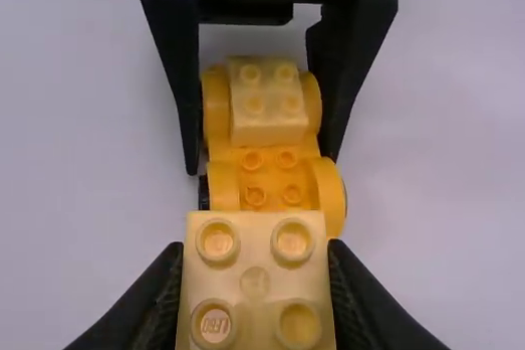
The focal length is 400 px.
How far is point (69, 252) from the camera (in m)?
0.16
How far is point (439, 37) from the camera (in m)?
0.27
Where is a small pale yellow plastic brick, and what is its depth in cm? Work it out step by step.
Pixel: (255, 289)
Edge pixels: (182, 284), (328, 284)
Size in pixels = 328 − 182 = 146 px
Physical size ≈ 3.1 cm
Distance = focal length × physical size ÷ size in pixels = 400 × 3.1 ÷ 146 = 8.5 cm
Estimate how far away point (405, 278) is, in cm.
17.6
